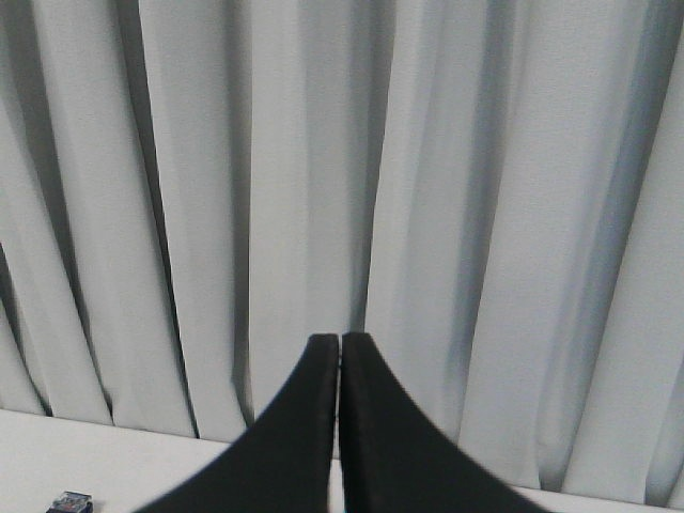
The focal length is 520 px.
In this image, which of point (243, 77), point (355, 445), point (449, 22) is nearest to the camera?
point (355, 445)

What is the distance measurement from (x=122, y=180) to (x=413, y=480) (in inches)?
21.30

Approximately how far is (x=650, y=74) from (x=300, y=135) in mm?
303

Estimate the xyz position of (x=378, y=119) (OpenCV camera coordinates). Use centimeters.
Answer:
(3.9, -12.0, 50.7)

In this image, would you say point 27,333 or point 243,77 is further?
point 27,333

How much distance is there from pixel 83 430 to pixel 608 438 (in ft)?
2.088

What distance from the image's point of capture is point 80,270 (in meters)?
0.625

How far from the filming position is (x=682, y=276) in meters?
0.470

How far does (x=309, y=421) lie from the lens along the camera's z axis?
0.254 ft

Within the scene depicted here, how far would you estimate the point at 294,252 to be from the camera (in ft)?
1.746

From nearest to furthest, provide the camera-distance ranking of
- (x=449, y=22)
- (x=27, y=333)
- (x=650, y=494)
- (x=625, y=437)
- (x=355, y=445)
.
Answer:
(x=355, y=445)
(x=449, y=22)
(x=625, y=437)
(x=650, y=494)
(x=27, y=333)

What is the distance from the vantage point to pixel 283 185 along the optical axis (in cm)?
50.7

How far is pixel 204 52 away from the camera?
484mm

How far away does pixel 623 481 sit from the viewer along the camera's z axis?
1.923ft

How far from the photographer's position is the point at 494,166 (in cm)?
51.1

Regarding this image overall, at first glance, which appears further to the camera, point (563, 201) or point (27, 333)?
point (27, 333)

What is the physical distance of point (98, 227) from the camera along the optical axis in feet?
1.861

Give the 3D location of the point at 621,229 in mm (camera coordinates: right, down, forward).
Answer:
(268, -14, 502)

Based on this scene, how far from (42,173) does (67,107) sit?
0.098m

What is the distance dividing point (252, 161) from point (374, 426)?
18.02 inches

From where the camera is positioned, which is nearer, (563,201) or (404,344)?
(563,201)

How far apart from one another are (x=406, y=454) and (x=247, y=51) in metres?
0.481

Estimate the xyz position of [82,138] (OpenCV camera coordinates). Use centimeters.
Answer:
(-25.3, -10.5, 52.6)
